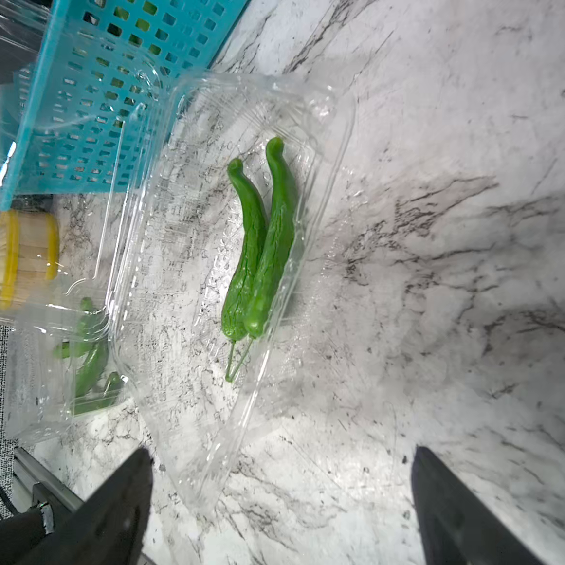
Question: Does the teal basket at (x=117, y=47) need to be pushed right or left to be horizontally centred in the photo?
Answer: right

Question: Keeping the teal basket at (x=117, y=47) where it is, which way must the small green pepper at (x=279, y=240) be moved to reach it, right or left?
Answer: left

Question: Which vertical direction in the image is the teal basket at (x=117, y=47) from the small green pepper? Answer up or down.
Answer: up

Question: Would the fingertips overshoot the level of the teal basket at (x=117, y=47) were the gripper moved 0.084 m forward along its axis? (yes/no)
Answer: no

